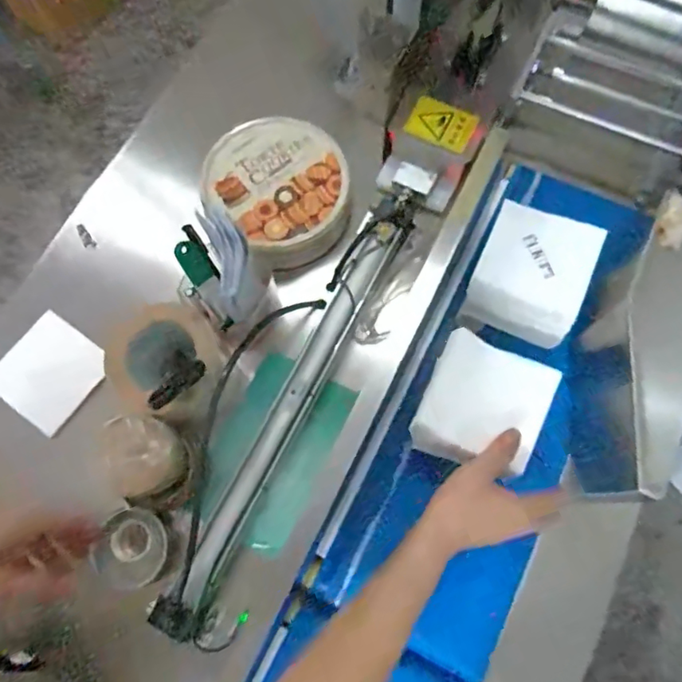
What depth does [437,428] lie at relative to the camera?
56.3 centimetres

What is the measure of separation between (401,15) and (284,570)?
692mm

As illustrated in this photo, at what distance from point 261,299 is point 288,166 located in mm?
180

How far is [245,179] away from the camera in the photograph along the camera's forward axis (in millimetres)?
661

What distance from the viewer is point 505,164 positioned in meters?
0.712

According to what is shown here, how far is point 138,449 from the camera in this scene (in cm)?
53.5

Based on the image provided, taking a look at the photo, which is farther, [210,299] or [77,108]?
[77,108]

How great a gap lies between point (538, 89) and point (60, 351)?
2.261 ft

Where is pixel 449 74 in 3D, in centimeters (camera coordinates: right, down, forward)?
(15.4, -37.7, 75.5)

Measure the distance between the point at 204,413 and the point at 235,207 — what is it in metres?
0.259

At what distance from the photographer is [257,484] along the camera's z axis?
581 millimetres

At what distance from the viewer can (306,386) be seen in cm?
60.1

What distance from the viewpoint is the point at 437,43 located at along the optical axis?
2.371 ft

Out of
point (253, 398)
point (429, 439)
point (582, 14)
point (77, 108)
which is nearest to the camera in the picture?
point (429, 439)

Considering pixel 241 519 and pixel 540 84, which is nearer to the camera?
pixel 241 519

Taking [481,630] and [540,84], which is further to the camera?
[540,84]

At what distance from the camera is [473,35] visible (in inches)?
27.99

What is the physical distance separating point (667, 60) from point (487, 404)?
61.8cm

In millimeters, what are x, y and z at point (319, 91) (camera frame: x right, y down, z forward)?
(-31, -356, 759)

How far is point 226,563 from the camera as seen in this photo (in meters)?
0.564

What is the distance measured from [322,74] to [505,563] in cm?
66.7

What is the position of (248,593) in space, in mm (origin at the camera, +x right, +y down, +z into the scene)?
(-97, 265, 560)

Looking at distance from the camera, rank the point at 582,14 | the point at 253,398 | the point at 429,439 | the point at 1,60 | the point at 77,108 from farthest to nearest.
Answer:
the point at 77,108
the point at 1,60
the point at 582,14
the point at 253,398
the point at 429,439
